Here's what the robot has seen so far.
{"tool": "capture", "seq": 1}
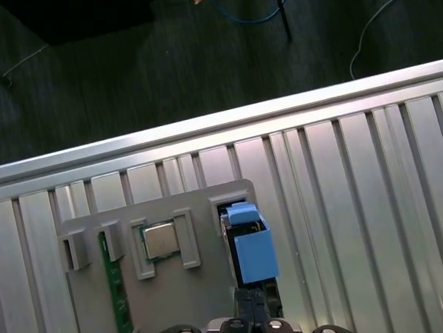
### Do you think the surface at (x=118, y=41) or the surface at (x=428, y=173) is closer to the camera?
The surface at (x=428, y=173) is in front.

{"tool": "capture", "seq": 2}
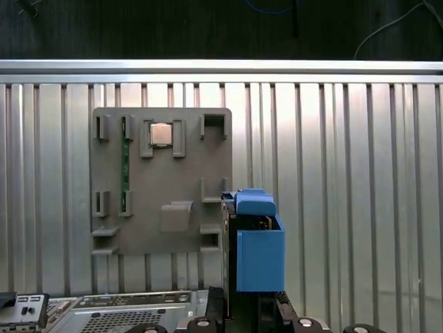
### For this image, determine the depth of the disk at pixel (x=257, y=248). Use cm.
That's 12.3cm.

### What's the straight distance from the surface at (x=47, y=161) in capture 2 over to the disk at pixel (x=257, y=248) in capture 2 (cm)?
Roughly 42.9cm in a straight line.

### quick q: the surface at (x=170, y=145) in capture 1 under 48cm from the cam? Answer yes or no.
Yes.

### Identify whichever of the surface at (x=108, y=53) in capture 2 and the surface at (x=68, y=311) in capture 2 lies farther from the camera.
The surface at (x=108, y=53) in capture 2 is the more distant one.

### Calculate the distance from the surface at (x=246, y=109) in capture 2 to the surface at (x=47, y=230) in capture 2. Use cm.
Around 35.0cm.

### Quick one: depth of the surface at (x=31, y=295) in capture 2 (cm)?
33.0cm, roughly.

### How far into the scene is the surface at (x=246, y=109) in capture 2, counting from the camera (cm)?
About 47.7cm from the camera.

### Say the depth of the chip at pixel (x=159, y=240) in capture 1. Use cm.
30.5cm.

